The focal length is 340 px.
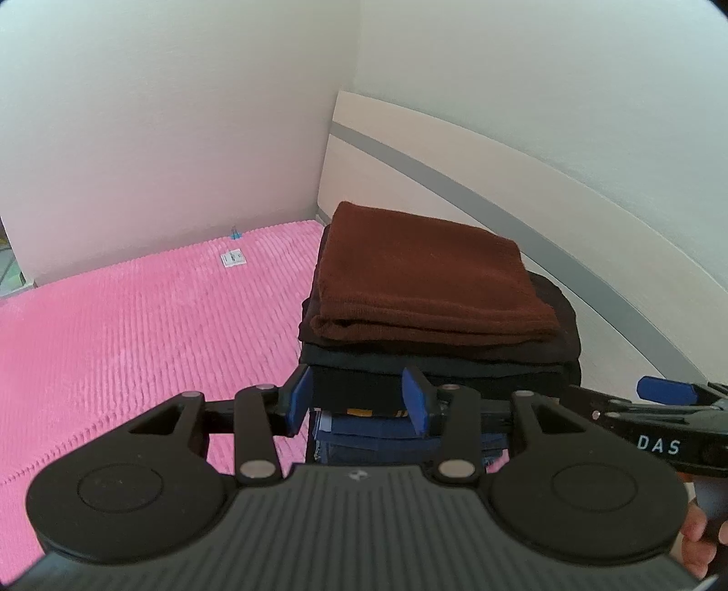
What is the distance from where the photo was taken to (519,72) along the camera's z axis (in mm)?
506

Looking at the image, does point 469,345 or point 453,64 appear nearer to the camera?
point 469,345

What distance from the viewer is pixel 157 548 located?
0.115ft

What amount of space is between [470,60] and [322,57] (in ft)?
1.623

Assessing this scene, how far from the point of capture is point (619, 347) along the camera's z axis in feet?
1.406

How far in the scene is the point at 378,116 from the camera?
32.22 inches

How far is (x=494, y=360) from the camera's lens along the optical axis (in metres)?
0.346

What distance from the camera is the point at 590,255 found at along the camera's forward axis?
1.506ft

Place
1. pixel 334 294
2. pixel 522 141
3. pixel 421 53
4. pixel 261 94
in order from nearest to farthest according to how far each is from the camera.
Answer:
pixel 334 294 < pixel 522 141 < pixel 421 53 < pixel 261 94

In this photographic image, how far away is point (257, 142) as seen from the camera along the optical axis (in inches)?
36.52

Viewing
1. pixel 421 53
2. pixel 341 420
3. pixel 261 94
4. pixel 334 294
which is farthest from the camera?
pixel 261 94

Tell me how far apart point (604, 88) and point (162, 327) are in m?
1.051

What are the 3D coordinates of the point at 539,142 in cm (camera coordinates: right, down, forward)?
(33.9, -28.8, 52.5)

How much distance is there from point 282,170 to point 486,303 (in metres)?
0.896

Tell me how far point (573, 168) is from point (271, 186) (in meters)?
0.886

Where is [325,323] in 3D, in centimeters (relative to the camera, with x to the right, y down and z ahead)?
(-3.1, 2.5, 30.8)

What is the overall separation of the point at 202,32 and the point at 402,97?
0.595 meters

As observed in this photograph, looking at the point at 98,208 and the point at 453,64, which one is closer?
the point at 453,64

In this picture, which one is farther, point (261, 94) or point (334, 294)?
point (261, 94)

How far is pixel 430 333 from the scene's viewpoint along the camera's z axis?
308 millimetres

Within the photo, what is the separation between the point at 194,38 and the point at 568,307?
104.3cm

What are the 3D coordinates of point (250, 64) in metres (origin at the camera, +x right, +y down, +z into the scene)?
(-0.312, -0.662, 0.763)

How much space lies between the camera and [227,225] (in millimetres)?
1042
